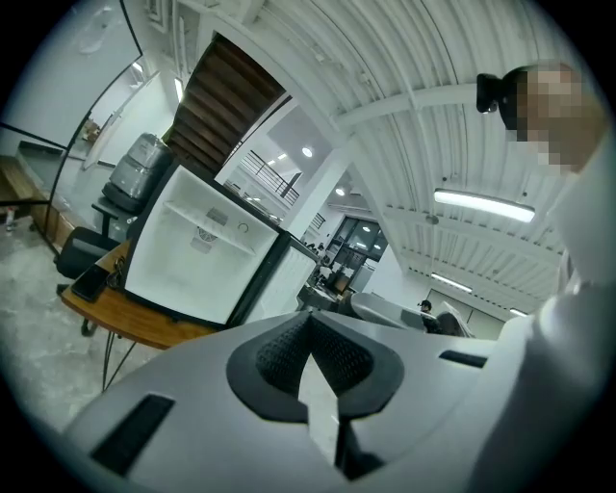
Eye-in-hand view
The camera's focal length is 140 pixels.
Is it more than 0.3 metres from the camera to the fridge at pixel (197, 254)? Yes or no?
yes
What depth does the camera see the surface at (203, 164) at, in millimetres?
The surface at (203, 164) sits about 2027 millimetres away.
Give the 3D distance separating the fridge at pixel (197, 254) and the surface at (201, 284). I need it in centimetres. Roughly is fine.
roughly 15 centimetres
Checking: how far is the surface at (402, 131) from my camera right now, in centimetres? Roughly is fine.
I'd say 120 centimetres.
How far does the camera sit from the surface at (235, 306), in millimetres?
Approximately 506 millimetres.
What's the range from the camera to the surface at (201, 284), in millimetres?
The camera is 584 millimetres from the surface at (201, 284).
